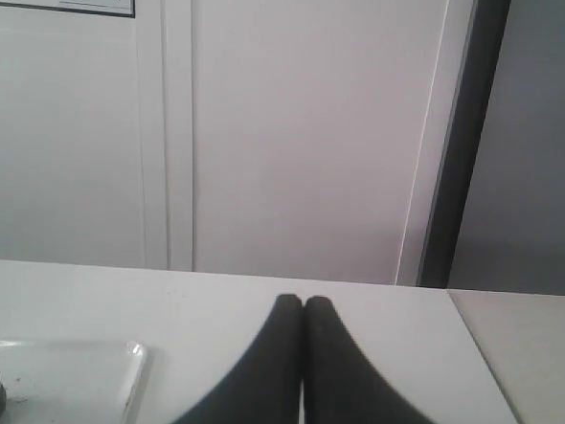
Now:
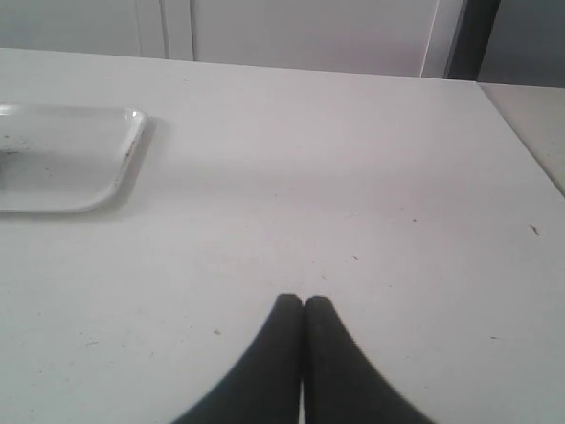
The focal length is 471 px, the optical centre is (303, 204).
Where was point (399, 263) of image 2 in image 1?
out of view
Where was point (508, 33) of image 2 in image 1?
[471, 234]
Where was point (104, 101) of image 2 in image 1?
[108, 329]
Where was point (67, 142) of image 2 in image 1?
[72, 384]
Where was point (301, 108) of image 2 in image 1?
hidden
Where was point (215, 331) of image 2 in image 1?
out of view
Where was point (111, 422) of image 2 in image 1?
out of view
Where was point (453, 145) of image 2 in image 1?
[425, 374]
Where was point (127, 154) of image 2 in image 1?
[126, 398]
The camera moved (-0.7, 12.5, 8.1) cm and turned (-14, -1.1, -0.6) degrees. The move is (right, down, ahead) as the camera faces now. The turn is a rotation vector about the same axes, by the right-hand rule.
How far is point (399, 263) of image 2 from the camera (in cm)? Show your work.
In image 1: out of view, so can't triangulate
Depth ~ 35.9 cm
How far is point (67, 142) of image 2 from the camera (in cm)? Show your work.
In image 1: (72, 384)
Lens distortion: small
Without the rotation = (72, 384) rotated by (14, 1.1, 0.6) degrees = (95, 258)
Parallax in y = 258 - 142 = 116 px
Pixels from centre = 258 - 204 = 54 px
Depth = (focal length * move down - pixels from centre * move ahead) / parallax = (471 * 12.5 - 54 * 8.1) / 116 = (5887.5 - 437.4) / 116 = 5450.1 / 116 = 47.0 cm
